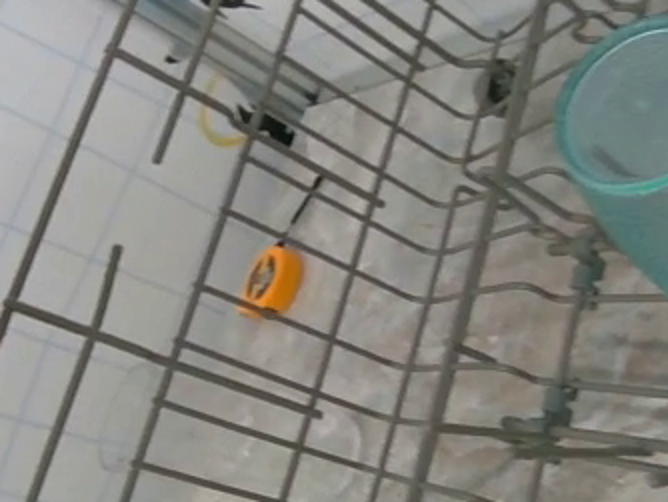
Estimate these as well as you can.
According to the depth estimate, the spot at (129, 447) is 74 centimeters from the camera.
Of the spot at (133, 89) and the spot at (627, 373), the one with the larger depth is the spot at (133, 89).
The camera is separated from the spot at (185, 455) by 68 centimeters.
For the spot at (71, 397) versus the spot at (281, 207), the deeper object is the spot at (281, 207).
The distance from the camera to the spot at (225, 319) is 73 centimeters.
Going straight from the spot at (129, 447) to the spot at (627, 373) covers 52 centimeters.
